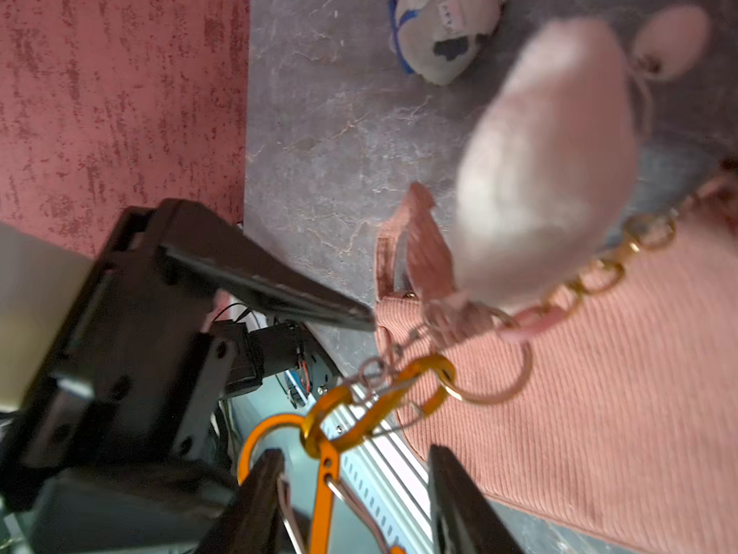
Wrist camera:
What's the range from the camera to the spot at pixel (441, 494) in mm? Format: JSON
Answer: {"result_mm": 89}
Is distance camera to the spot at pixel (57, 119) smaller than 300 millimeters? Format: JSON
Answer: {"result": false}
Is the spot at pixel (404, 156) nearer the camera than the spot at pixel (648, 297), or is it the reverse? Format: JSON
Answer: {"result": "spot at pixel (648, 297)"}
Depth to the spot at pixel (578, 418), please. Use mm. Format: JSON
Answer: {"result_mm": 199}
Range to the spot at pixel (681, 477) in mm? Format: JSON
Answer: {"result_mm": 166}
Estimate the distance between the camera and the spot at pixel (713, 400). Use mm. Format: JSON
Answer: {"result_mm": 156}
